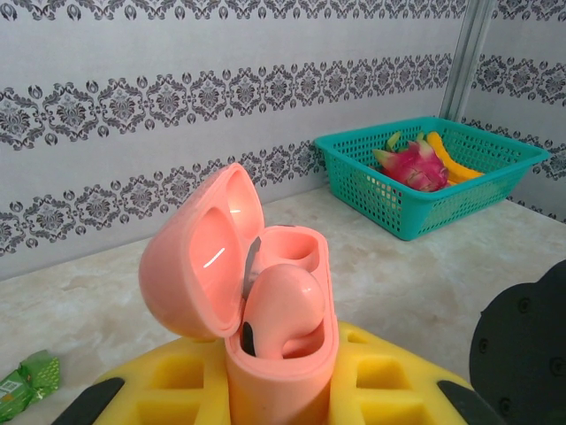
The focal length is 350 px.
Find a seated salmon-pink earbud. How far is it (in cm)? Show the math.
Position in the image: (284, 310)
Opposite edges: (246, 301), (319, 325)
Size in pixels = √((319 − 246)² + (325 − 301)²) = 77 px
Real size ≈ 1.5 cm
Distance = focal length × real size ÷ size in pixels = 350 × 1.5 ÷ 77 = 6.8 cm
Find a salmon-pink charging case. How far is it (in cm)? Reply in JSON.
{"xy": [193, 270], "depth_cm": 6.3}
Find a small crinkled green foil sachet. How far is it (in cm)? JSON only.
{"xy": [36, 380], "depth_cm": 31.9}
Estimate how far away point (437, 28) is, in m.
0.684
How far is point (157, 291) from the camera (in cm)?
6.3
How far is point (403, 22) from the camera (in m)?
0.632
